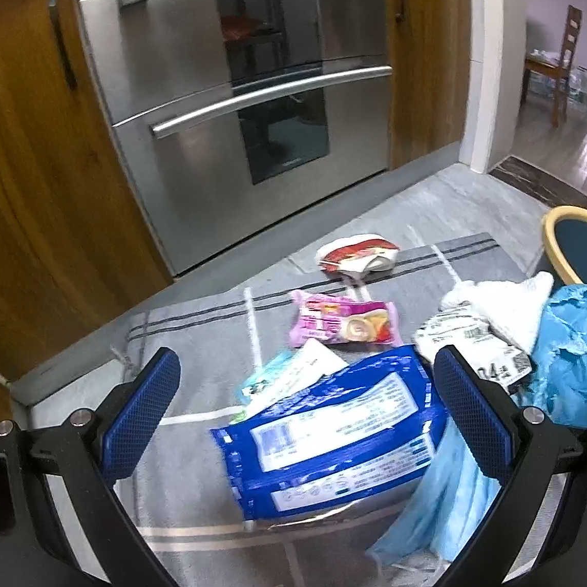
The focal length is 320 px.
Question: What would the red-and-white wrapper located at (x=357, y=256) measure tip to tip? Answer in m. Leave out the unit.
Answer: 0.096

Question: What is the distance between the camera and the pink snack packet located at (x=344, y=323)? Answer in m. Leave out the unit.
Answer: 0.289

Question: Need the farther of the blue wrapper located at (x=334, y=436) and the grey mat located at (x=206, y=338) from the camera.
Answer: grey mat

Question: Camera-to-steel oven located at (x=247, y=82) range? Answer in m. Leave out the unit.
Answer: 0.453

